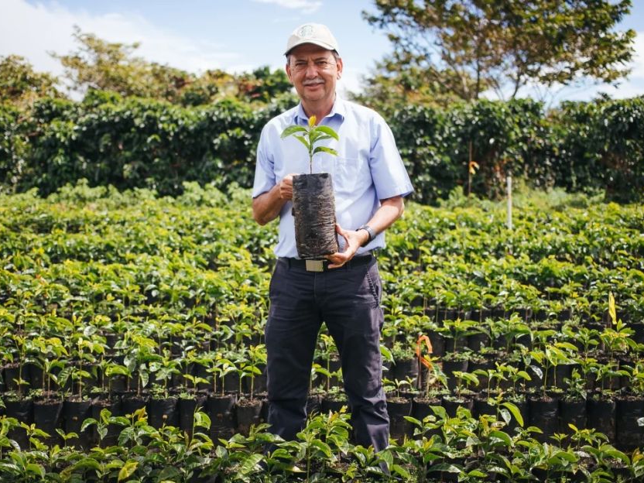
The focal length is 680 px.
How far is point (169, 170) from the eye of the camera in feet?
51.5

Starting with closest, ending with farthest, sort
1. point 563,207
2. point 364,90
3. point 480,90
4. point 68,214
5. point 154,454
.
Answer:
point 154,454 < point 68,214 < point 563,207 < point 480,90 < point 364,90

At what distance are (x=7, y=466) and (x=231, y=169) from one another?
13.4 meters

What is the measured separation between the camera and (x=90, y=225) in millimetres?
9367

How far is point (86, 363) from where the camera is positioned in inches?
165

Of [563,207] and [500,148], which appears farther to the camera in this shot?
[500,148]

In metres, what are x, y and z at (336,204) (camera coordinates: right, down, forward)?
(0.06, -0.16, 2.93)

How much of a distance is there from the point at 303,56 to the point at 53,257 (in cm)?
600

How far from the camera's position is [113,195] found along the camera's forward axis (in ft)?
46.6

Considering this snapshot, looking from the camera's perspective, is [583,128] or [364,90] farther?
[364,90]

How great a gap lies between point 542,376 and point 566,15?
1859cm

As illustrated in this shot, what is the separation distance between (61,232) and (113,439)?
437 centimetres

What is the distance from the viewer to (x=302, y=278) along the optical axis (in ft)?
9.57

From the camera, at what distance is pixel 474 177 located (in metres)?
15.5

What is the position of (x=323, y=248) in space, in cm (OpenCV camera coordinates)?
(0, 3, 273)

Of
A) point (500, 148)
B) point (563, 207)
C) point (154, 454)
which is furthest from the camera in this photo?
point (500, 148)

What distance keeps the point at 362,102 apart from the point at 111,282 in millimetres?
19325

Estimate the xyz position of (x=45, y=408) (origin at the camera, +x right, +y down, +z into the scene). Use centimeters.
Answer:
(-159, 96, 390)

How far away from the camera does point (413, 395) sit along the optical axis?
4081 millimetres

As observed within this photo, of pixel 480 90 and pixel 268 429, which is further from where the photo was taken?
pixel 480 90

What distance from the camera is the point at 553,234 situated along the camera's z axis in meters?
8.07

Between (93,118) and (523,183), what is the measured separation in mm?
10030

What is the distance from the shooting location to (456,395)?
412cm
